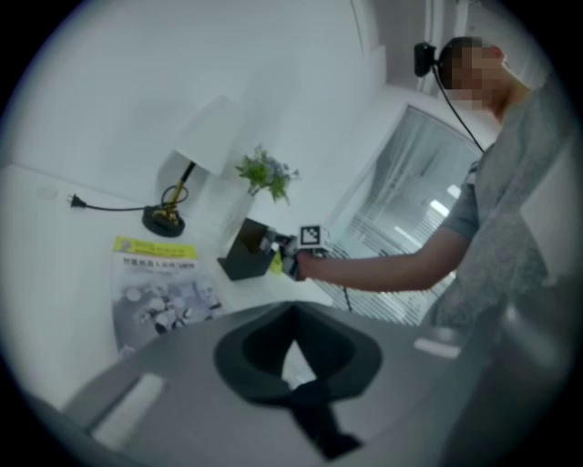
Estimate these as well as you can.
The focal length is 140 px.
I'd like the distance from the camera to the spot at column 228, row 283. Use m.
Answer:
0.327 m.
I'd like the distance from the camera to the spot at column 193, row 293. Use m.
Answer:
0.196 m.
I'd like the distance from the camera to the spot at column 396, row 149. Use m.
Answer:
1.459 m.
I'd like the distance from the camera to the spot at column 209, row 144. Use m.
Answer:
0.252 m.
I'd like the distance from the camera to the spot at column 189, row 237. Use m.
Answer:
0.368 m.
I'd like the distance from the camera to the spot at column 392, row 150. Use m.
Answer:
1.563 m.
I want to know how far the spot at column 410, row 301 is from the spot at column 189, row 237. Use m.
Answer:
1.074 m.
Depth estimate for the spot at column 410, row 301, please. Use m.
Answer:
0.588 m.
